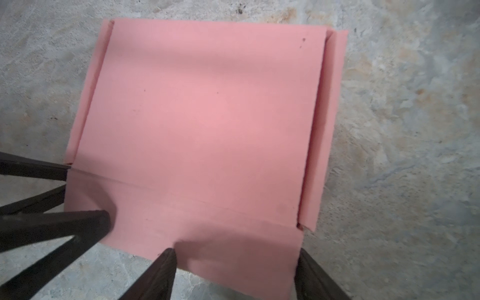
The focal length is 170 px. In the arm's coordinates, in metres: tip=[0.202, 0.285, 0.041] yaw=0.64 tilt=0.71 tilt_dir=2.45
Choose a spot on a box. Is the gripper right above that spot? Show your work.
Box: at (207, 109)
Where the gripper would land: (229, 258)
Offset right in the image ≈ -0.010 m
Offset up in the image ≈ 0.077 m
Image right, in the arm's axes = (cos(yaw), sin(yaw)) = (cos(0.64), sin(0.64)) = (0.802, 0.597)
Image up, in the arm's axes = (-sin(yaw), cos(yaw)) = (-0.597, 0.802)
Move = offset right × image right + offset up × image up = -0.010 × (0.802, 0.597) + 0.077 × (-0.597, 0.802) = (-0.054, 0.056) m
Goal = tip + move = (0.202, 0.285) + (-0.054, 0.056) = (0.148, 0.341) m
Length of the move = √((-0.054)² + 0.056²) = 0.078 m
Lined up (within 0.02 m)? 0.078 ≥ 0.02, so no
